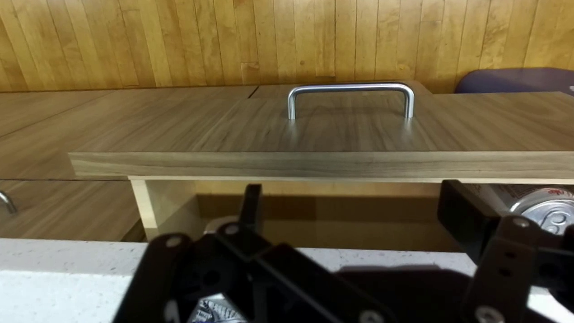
estimated depth of pixel (489, 90)	0.787 m
pixel (32, 303) camera depth	0.254 m
nearer item, pixel (517, 36) vs pixel (120, 241)	pixel (120, 241)
